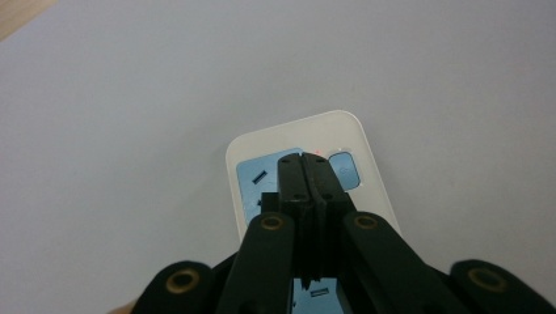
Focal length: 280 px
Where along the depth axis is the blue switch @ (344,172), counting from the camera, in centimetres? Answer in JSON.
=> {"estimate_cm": 13}
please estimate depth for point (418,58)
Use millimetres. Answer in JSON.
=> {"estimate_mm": 183}
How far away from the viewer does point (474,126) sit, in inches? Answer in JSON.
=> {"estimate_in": 6}
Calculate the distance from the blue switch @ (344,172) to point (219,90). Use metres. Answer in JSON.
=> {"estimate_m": 0.11}
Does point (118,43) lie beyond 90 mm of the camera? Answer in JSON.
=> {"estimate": true}
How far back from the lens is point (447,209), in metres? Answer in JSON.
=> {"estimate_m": 0.15}
